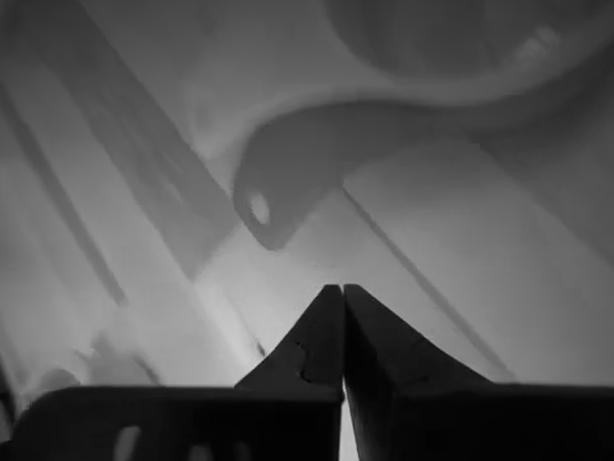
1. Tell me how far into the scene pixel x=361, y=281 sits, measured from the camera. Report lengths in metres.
0.162
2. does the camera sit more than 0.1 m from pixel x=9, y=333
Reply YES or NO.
YES
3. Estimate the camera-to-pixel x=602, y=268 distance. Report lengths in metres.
0.124
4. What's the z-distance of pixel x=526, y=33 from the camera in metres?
0.134
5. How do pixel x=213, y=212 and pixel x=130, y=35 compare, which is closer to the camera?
pixel x=213, y=212
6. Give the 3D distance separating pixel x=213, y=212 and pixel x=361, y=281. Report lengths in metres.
0.080
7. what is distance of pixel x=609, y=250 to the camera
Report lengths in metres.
0.123
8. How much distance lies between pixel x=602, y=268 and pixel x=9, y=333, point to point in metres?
0.351
